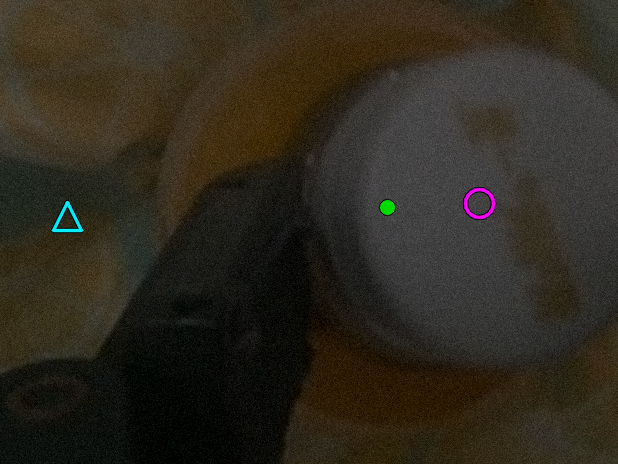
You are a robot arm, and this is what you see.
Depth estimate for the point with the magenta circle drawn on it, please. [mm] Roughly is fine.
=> 91 millimetres.
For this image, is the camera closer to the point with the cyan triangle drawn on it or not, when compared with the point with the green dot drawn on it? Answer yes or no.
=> No.
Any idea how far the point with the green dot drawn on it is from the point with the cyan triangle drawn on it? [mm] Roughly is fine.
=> 135 millimetres.
